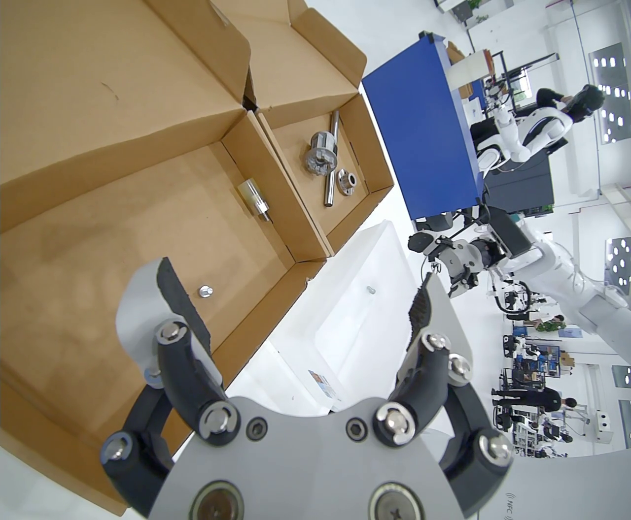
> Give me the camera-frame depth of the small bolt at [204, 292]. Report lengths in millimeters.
258 millimeters
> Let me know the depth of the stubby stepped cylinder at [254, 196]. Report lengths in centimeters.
30.9 centimeters
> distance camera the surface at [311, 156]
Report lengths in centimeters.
40.2 centimeters
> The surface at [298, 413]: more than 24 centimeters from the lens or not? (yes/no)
Yes
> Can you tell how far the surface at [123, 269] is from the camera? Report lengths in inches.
8.5 inches
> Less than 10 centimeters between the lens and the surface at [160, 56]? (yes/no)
No
